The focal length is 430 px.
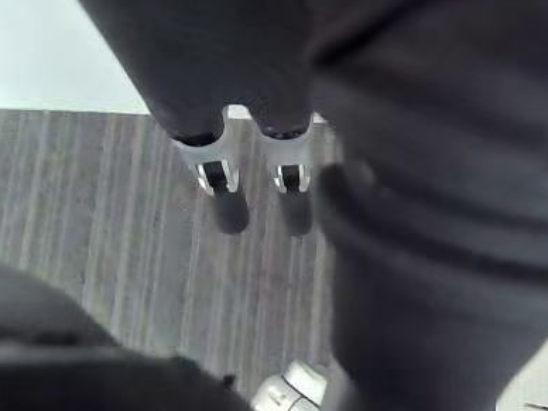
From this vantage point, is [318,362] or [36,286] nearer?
[36,286]

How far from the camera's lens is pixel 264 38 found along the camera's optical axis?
0.086m

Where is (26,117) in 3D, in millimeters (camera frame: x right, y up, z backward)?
(-349, 119, -719)

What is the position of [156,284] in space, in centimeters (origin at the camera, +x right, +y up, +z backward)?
(-16.3, -11.4, -63.6)

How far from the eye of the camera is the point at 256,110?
0.371ft

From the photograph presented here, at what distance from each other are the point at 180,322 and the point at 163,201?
0.176 metres

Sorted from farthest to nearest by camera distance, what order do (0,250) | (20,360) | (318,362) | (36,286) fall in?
(0,250) > (318,362) > (36,286) > (20,360)

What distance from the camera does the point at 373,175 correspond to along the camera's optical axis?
0.064 metres

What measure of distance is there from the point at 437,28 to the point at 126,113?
0.695m

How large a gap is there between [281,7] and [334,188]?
3.2 cm

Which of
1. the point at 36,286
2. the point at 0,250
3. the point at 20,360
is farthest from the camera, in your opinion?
the point at 0,250

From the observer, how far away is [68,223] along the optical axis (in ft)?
2.214

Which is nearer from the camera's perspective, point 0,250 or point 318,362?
point 318,362

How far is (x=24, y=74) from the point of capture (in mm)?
663

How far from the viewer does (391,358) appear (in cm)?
6.6

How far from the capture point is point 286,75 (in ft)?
0.317

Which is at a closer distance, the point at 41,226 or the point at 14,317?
the point at 14,317

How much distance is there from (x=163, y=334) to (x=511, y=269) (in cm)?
61.4

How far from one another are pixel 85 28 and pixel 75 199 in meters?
0.240

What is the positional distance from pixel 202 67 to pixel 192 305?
56.2 cm

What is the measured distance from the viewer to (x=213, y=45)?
89 millimetres

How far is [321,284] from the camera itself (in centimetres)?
60.3

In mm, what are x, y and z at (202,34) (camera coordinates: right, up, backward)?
(-12, 30, -86)
